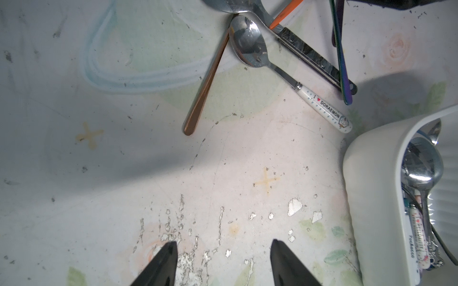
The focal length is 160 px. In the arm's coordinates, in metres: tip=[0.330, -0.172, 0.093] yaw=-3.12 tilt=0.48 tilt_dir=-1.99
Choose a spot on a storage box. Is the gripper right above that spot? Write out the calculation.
Storage box: pixel (366, 188)
Going straight down, the gripper lands at: (209, 195)
Error right in the image ≈ 0.162 m
Error up in the image ≈ 0.007 m
Image right, in the arm's axes = (cos(yaw), sin(yaw)) = (cos(-3.12), sin(-3.12)) = (-1.000, -0.022)
Image up, in the arm's axes = (-sin(yaw), cos(yaw)) = (0.022, -1.000)
Move = error right × image right + error up × image up = 0.162 × (-1.000, -0.022) + 0.007 × (0.022, -1.000) = (-0.162, -0.011) m
New position = tip + move = (0.330, -0.172) + (-0.162, -0.011) = (0.168, -0.183) m
Distance to move = √((-0.162)² + (-0.011)²) = 0.162 m
Lined up (within 0.02 m)? 0.162 ≥ 0.02, so no
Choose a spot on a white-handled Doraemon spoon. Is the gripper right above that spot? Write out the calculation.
White-handled Doraemon spoon: pixel (247, 41)
Going straight down, the gripper lands at: (209, 195)
Error right in the image ≈ 0.039 m
Error up in the image ≈ 0.151 m
Image right, in the arm's axes = (cos(yaw), sin(yaw)) = (cos(-3.12), sin(-3.12)) = (-1.000, -0.022)
Image up, in the arm's axes = (-sin(yaw), cos(yaw)) = (0.022, -1.000)
Move = error right × image right + error up × image up = 0.039 × (-1.000, -0.022) + 0.151 × (0.022, -1.000) = (-0.036, -0.152) m
New position = tip + move = (0.330, -0.172) + (-0.036, -0.152) = (0.294, -0.324) m
Distance to move = √((-0.036)² + (-0.152)²) = 0.156 m
Lined up (within 0.02 m)? 0.156 ≥ 0.02, so no
